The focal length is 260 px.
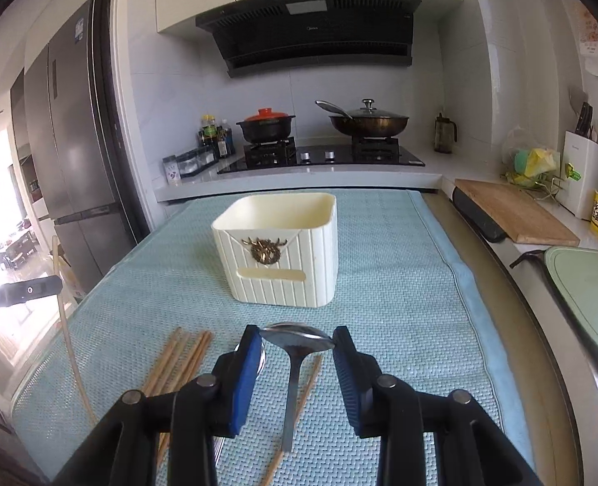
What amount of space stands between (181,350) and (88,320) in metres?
0.258

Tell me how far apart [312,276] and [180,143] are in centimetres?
101.8

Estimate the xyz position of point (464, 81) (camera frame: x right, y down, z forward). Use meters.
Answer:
(0.669, -0.677, 0.722)

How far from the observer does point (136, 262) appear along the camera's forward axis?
0.516 meters

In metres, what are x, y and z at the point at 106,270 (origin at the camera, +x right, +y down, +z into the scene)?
(-1.035, 0.126, 1.093)

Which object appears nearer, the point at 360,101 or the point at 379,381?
the point at 379,381

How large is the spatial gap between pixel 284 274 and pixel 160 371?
8.24 inches

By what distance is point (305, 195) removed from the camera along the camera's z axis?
397 millimetres

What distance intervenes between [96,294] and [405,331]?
1.929 feet

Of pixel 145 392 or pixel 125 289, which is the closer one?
pixel 145 392

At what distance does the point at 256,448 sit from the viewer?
18.2 cm

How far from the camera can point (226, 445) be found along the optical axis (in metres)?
0.185

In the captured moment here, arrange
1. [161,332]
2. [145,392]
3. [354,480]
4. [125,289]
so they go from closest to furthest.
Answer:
[354,480] → [145,392] → [161,332] → [125,289]

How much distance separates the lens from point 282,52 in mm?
935

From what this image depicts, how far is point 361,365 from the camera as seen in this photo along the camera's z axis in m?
0.082

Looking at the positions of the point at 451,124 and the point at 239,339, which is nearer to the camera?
the point at 239,339

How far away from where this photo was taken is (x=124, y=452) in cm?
3.7

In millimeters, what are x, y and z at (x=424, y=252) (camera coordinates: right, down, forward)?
(235, 14, 438)

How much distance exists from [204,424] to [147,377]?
29.1cm

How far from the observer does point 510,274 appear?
345 mm

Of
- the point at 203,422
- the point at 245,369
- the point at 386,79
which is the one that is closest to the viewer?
the point at 203,422

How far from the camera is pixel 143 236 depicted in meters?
0.910

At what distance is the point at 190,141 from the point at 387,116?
2.888 ft
